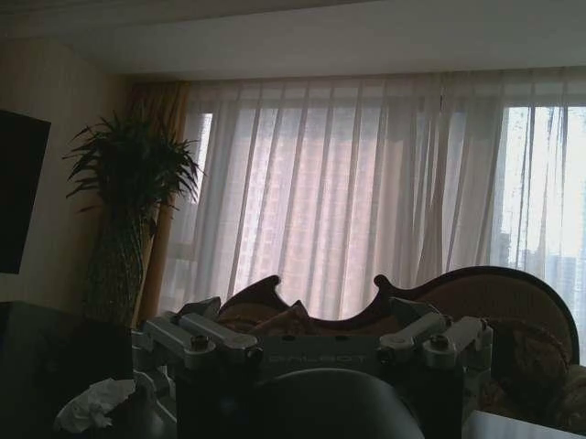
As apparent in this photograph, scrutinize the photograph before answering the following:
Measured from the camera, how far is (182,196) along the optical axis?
2.827m

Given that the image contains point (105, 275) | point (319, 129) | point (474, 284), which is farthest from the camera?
point (319, 129)

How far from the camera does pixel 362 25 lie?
1.861m

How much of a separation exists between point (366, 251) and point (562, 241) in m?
1.129

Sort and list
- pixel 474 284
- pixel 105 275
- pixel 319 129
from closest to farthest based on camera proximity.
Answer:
pixel 474 284 → pixel 105 275 → pixel 319 129

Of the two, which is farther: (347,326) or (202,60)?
(202,60)

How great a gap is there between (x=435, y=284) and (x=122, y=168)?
5.801ft

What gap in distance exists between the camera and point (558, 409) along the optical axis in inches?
45.43

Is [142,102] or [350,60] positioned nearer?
[350,60]

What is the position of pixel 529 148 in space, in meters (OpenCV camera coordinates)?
(1.500, -0.462, 2.211)

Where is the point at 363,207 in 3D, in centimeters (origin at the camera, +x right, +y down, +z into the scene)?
(50.4, -10.5, 244.5)

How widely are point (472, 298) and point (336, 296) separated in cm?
98.2

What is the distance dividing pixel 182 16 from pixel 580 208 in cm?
254.3

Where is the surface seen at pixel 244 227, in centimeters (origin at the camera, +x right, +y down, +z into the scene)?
(-33.7, 3.5, 268.6)

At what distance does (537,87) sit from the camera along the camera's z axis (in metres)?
2.256

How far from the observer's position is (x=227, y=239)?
2715mm

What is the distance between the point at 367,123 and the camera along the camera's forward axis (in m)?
2.527

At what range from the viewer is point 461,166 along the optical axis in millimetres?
2306

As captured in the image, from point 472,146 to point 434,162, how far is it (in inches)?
10.24

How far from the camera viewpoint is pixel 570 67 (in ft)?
7.239

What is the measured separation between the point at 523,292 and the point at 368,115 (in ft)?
5.019

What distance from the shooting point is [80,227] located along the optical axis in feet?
9.027

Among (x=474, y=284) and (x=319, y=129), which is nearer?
(x=474, y=284)
